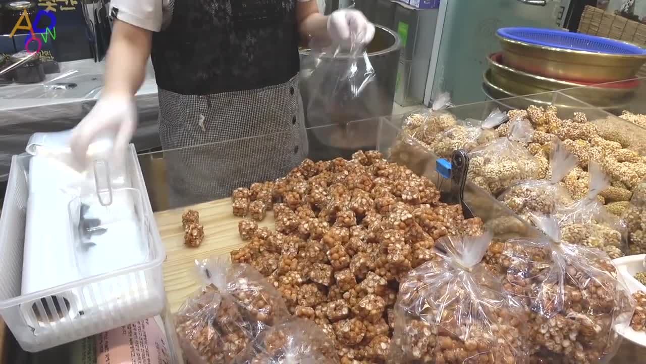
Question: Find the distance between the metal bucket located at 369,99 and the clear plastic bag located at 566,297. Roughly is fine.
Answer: 1.1 metres

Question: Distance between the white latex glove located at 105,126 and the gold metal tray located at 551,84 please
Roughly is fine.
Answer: 1.3 metres

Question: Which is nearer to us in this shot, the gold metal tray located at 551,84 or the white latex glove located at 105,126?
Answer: The white latex glove

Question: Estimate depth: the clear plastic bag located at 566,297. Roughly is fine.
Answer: 1.0 metres

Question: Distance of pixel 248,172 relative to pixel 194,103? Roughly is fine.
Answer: 0.2 metres

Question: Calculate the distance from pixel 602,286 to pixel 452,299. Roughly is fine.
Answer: 0.3 metres

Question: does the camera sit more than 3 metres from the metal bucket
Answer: No

